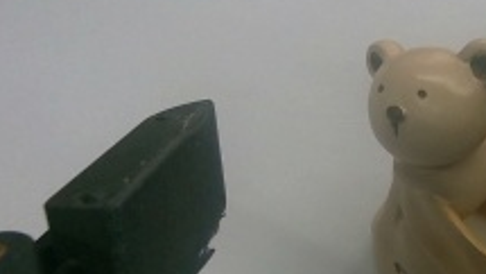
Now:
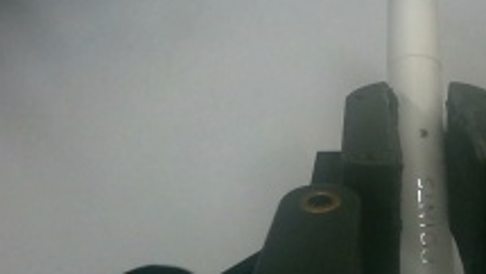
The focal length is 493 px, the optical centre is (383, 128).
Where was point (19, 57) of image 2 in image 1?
out of view
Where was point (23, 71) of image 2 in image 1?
out of view
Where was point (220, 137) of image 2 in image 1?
out of view
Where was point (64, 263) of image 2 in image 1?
out of view
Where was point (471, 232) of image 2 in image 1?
on the gripper
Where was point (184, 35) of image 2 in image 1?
out of view
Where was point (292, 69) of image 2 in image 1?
out of view
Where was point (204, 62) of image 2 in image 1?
out of view
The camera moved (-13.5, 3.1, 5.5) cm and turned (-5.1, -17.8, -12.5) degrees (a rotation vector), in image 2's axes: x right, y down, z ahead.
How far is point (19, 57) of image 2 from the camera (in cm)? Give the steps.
In image 1: out of view, so can't triangulate
Depth ≈ 17.9 cm
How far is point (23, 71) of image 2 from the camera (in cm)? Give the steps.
In image 1: out of view, so can't triangulate
Depth ≈ 17.5 cm
